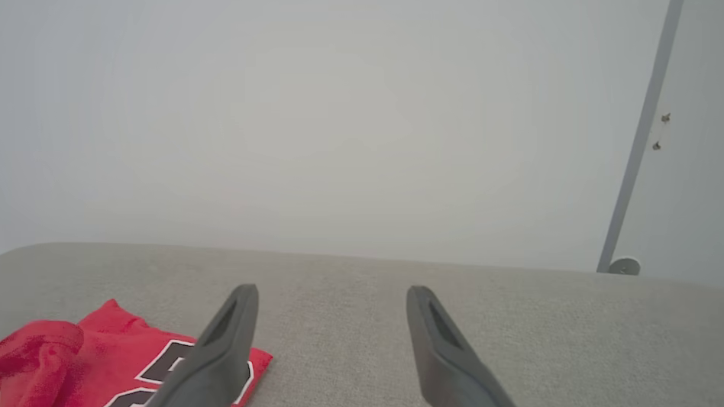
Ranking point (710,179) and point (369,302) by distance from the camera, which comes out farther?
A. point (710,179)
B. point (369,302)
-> A. point (710,179)
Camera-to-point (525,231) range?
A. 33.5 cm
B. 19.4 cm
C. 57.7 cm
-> C. 57.7 cm
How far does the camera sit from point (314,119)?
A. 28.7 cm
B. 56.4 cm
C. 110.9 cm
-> B. 56.4 cm
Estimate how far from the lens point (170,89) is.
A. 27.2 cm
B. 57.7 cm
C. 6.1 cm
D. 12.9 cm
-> B. 57.7 cm
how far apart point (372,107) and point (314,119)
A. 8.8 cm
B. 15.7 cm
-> A. 8.8 cm
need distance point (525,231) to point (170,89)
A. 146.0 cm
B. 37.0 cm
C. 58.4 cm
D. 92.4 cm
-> C. 58.4 cm
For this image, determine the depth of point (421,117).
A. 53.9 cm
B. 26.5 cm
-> A. 53.9 cm
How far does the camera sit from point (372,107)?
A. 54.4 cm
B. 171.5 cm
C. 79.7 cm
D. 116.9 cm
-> A. 54.4 cm
